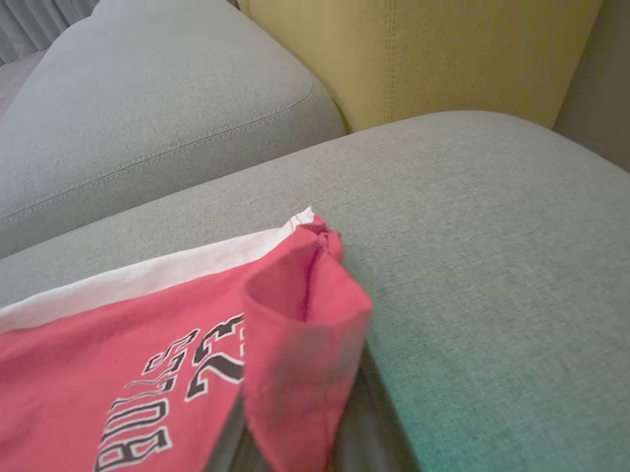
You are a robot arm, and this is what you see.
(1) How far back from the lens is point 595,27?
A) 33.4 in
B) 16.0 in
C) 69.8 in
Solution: B) 16.0 in
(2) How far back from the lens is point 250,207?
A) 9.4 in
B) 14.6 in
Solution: A) 9.4 in
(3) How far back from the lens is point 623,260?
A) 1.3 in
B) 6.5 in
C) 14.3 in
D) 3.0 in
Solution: B) 6.5 in
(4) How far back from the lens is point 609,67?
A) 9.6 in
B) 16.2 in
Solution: B) 16.2 in
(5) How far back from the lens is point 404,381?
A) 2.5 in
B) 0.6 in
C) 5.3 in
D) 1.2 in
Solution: C) 5.3 in
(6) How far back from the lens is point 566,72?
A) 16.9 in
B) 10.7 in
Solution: A) 16.9 in
